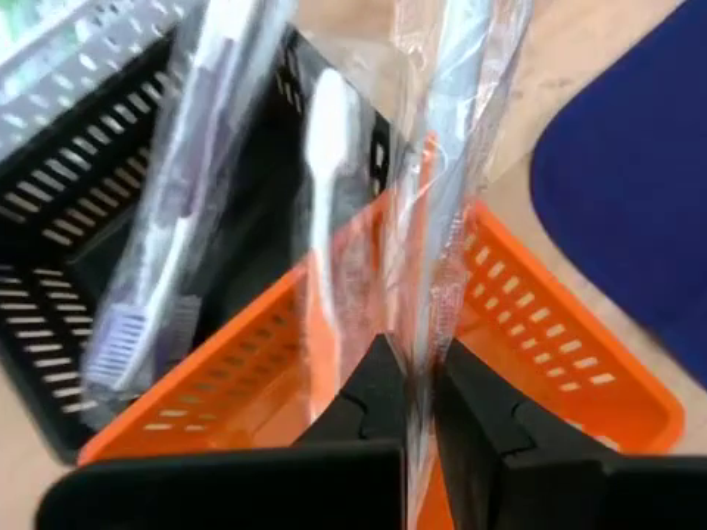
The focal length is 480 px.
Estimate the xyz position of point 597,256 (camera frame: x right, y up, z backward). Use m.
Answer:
(0.105, 0.003, -0.199)

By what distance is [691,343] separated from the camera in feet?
0.613

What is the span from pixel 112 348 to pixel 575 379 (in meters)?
0.162

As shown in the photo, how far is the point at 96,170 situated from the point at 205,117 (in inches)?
2.99

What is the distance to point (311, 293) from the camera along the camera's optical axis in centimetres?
15.0

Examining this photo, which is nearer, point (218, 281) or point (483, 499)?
point (483, 499)

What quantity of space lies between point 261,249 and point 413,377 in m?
0.150

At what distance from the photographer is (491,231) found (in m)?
0.150

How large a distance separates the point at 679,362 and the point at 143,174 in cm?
24.5

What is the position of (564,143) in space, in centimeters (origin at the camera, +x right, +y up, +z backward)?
(9.6, 5.5, -21.3)

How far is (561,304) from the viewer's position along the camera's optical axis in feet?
0.470

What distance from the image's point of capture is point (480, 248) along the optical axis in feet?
0.531

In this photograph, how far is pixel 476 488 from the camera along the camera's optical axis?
0.217 ft

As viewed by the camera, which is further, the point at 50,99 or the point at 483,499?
the point at 50,99

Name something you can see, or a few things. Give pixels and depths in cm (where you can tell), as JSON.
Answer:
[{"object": "wrapped toothbrush", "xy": [451, 175]}, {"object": "orange basket", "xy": [545, 346], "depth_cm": 16.9}]

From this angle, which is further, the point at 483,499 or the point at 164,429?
the point at 164,429

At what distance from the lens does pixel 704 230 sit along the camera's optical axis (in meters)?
0.196

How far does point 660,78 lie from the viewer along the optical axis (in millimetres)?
214
